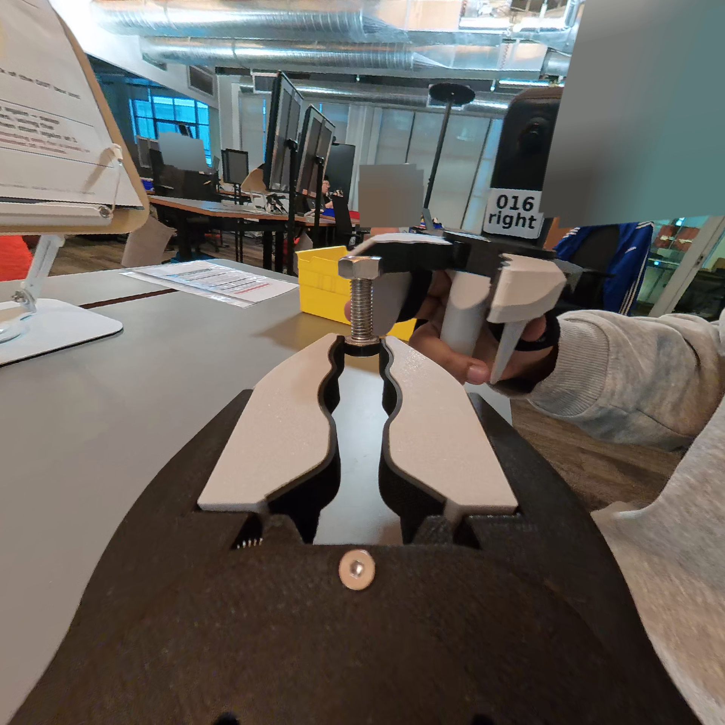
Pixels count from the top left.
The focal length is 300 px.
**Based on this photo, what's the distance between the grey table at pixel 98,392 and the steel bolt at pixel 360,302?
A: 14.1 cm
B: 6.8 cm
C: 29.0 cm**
C

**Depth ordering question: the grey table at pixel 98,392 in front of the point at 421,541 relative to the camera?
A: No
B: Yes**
A

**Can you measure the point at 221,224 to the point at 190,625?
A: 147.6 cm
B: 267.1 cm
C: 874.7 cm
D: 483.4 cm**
B

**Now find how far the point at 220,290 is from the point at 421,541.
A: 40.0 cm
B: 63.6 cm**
B

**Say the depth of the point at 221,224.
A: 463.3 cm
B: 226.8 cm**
B

